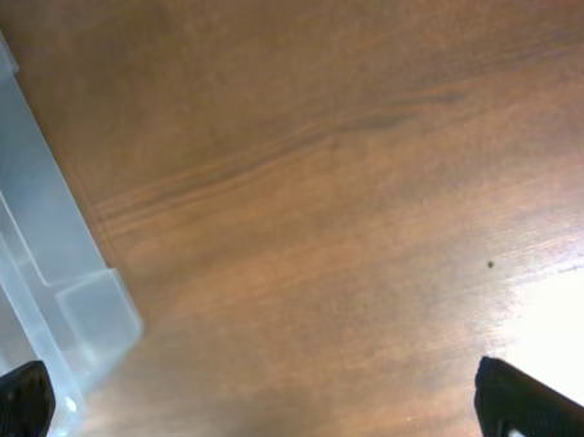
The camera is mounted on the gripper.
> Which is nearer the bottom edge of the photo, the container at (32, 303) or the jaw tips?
The jaw tips.
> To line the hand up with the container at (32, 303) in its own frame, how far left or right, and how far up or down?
Left: 224 mm, down: 169 mm.
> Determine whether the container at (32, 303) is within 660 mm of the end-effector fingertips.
Yes.
